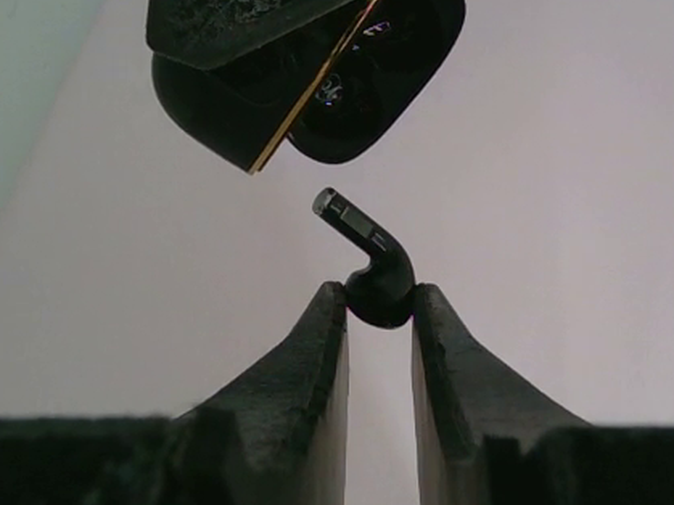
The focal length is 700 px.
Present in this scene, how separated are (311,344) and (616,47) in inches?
27.85

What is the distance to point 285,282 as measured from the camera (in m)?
0.729

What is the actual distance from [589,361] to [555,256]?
12.3cm

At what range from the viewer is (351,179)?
0.713 m

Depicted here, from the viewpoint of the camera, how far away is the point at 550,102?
2.326ft

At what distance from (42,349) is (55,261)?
9.1cm

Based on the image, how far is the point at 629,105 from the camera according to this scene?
0.712 metres

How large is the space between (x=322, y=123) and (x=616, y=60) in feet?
2.138

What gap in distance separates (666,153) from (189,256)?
518 mm

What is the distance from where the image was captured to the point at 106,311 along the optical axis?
0.720 meters

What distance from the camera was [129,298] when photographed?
2.360 feet

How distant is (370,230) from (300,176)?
1.893 ft

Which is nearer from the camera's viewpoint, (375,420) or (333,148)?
(333,148)

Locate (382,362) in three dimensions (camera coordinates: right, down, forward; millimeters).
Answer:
(49, 117, 749)

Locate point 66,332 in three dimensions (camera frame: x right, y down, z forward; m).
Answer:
(-0.270, 0.079, 0.720)

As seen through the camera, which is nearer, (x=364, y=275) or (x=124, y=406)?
(x=364, y=275)

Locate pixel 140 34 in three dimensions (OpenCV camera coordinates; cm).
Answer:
(-19.4, -21.6, 68.6)

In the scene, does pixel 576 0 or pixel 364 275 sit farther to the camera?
pixel 576 0

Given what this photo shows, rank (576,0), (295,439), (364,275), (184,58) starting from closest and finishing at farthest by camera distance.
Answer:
(295,439) → (184,58) → (364,275) → (576,0)

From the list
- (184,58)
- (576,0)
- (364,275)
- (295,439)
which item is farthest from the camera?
(576,0)

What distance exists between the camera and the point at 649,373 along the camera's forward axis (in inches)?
29.61

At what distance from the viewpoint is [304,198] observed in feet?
2.355

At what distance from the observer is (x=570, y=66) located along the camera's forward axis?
27.75 inches
